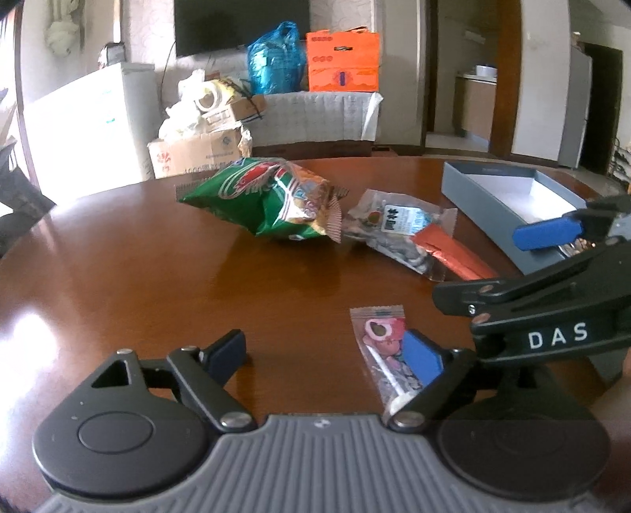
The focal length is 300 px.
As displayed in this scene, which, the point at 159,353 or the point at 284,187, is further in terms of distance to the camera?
the point at 284,187

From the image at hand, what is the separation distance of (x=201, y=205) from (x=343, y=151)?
1.640 metres

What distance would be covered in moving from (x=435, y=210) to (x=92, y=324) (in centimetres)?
31.1

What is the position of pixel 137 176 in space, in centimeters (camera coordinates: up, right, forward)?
(50.7, -104.3, 136.3)

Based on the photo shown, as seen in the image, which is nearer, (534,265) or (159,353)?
(159,353)

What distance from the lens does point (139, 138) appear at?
4.379ft

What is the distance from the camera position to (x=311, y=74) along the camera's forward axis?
4.678ft

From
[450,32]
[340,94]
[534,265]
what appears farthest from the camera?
[450,32]

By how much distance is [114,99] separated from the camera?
3.488ft

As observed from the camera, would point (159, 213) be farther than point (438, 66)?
No

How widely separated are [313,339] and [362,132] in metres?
1.722

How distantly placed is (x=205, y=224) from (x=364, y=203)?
16.8 cm

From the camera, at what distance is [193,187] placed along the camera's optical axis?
229 millimetres

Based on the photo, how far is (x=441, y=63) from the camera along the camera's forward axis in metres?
2.678

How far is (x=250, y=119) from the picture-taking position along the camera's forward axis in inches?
49.80

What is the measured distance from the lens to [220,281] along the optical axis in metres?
0.222

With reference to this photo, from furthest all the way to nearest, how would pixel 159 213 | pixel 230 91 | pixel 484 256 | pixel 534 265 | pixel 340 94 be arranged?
pixel 340 94, pixel 230 91, pixel 159 213, pixel 484 256, pixel 534 265

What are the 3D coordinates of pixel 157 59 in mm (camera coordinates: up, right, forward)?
(1454, -1155, 1429)

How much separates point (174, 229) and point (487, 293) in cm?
30.1

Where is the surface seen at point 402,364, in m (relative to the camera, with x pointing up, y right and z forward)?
(-0.055, 0.045, 0.155)

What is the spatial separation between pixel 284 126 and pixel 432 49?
2514mm

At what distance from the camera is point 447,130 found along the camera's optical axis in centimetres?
320.8

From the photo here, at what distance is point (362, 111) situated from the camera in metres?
1.563
